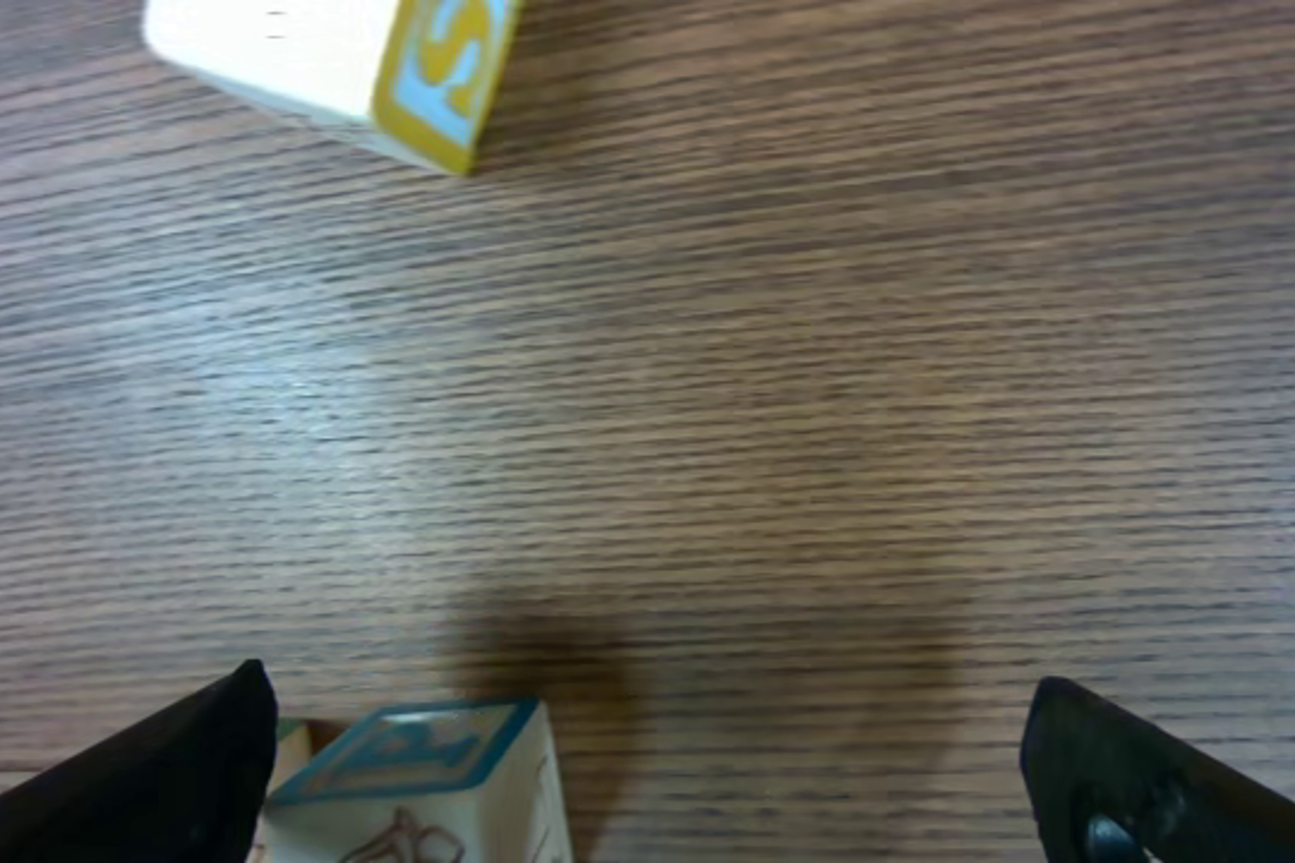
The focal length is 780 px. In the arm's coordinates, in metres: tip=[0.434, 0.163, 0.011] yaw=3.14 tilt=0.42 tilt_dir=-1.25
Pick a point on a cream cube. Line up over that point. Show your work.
Cream cube: at (377, 70)
Going straight down, the gripper lands at: (669, 657)
Error right in the image ≈ -0.030 m
Error up in the image ≈ 0.075 m
Image right, in the arm's axes = (cos(yaw), sin(yaw)) = (cos(3.14), sin(3.14)) = (-1.000, 0.002)
Image up, in the arm's axes = (-sin(yaw), cos(yaw)) = (-0.002, -1.000)
Move = error right * image right + error up * image up = -0.030 * (-1.000, 0.002) + 0.075 * (-0.002, -1.000) = (0.030, -0.075) m
New position = tip + move = (0.434, 0.163) + (0.030, -0.075) = (0.464, 0.088) m
Length of the move = sqrt(0.030^2 + (-0.075)^2) = 0.081 m
Lined up before the move (within 0.02 m)? 0.081 >= 0.02, so no
